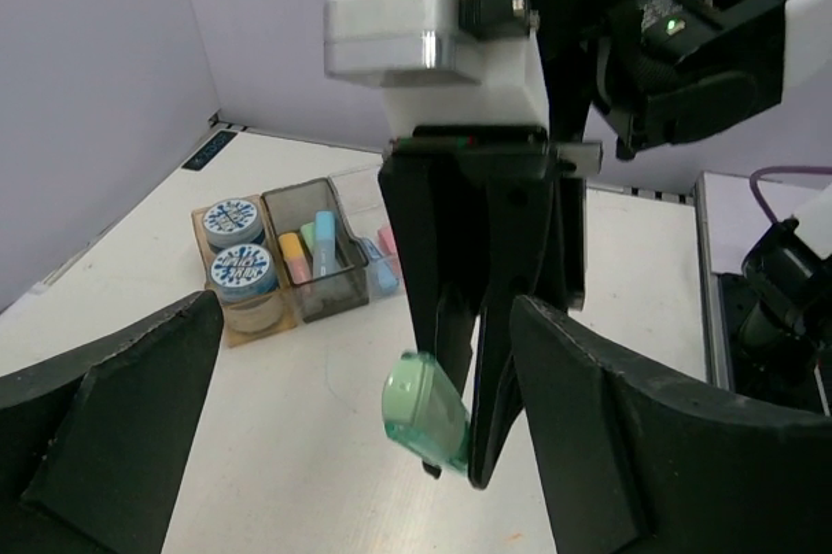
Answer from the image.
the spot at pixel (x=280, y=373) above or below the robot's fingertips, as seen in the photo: Below.
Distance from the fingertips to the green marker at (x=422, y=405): 3.4 cm.
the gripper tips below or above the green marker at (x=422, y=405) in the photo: Above.
